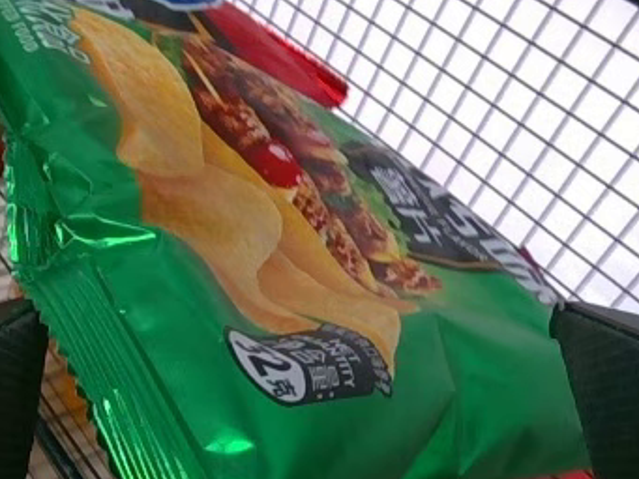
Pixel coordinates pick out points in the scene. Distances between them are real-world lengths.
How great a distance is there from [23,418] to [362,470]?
4.4cm

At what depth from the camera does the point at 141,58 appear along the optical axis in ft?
0.488

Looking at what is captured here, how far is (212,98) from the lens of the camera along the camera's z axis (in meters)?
0.156

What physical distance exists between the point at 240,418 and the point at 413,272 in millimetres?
72

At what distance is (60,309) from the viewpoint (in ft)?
0.289

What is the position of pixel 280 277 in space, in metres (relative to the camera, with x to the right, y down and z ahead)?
(-0.006, 0.006, 0.113)

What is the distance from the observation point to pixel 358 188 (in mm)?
161

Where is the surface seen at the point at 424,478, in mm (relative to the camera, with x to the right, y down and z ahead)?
(16, 36, 111)

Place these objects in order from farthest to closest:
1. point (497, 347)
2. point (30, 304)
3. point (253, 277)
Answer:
point (497, 347) > point (253, 277) > point (30, 304)

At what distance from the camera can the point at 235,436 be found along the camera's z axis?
8.1 centimetres

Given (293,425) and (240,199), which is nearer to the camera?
(293,425)

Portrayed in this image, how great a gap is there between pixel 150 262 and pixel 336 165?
7.6cm

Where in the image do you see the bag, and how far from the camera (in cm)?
(267, 290), 10.7 cm

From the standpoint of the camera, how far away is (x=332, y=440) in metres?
0.092

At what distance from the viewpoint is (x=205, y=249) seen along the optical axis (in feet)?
0.346

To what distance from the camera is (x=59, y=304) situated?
8.8 centimetres

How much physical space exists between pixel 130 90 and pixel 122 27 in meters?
0.035

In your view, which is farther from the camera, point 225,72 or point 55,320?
point 225,72
